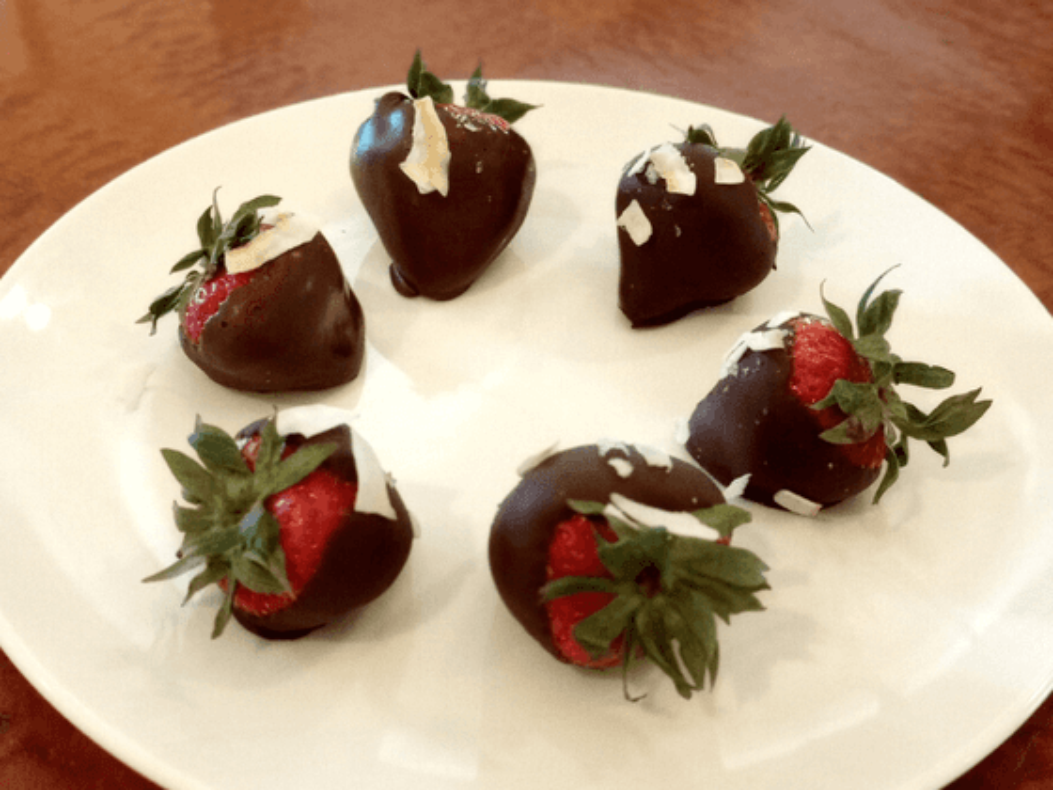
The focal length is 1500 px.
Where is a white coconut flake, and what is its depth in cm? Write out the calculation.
Pixel: (360, 452)
Endpoints: (299, 407), (397, 518)
Apparent size = sqrt((397 - 299)**2 + (518 - 407)**2) = 148 px
True size ~ 2.4 cm
Distance = focal length * true size / apparent size = 1500 * 2.4 / 148 = 24.3 cm
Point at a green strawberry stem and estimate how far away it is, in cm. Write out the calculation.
Pixel: (884, 394)
Endpoints: (820, 288), (944, 465)
Apparent size = sqrt((944 - 820)**2 + (465 - 288)**2) = 216 px
True size ~ 3.8 cm
Distance = focal length * true size / apparent size = 1500 * 3.8 / 216 = 26.4 cm
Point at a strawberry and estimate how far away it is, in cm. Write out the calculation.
Pixel: (822, 409)
Endpoints: (687, 442), (976, 390)
Apparent size = sqrt((976 - 687)**2 + (442 - 390)**2) = 294 px
True size ~ 5.2 cm
Distance = focal length * true size / apparent size = 1500 * 5.2 / 294 = 26.5 cm
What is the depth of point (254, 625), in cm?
24.4
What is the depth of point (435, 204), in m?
0.304
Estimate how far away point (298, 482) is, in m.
0.235
